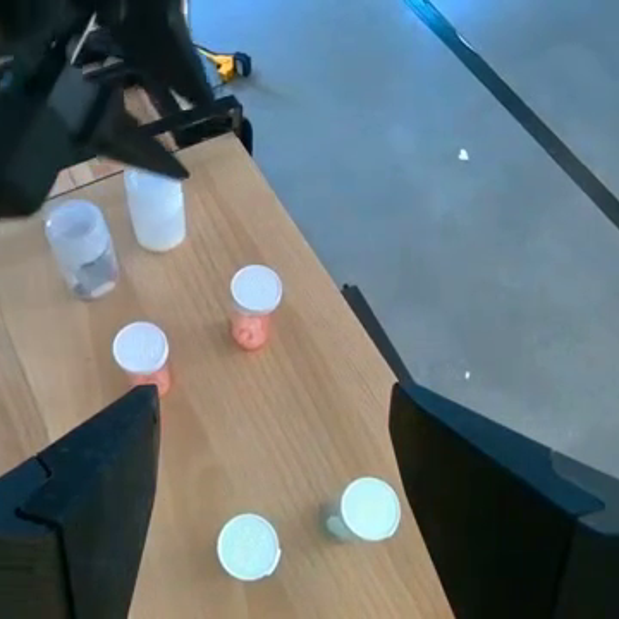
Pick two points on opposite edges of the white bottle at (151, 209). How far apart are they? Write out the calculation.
Real size: about 3.1 cm
Edges: (130, 212), (183, 205)
Size in pixels = sqrt((183 - 130)^2 + (212 - 205)^2) = 53 px
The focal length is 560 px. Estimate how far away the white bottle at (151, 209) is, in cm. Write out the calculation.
Distance from the camera = focal length * real size / size in pixels = 560 * 3.1 / 53 = 32.8 cm
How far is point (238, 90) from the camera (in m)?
1.77
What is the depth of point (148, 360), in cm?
26.9
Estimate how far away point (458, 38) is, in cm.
190.5
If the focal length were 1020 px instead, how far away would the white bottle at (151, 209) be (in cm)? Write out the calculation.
Distance from the camera = focal length * real size / size in pixels = 1020 * 3.1 / 53 = 59.7 cm
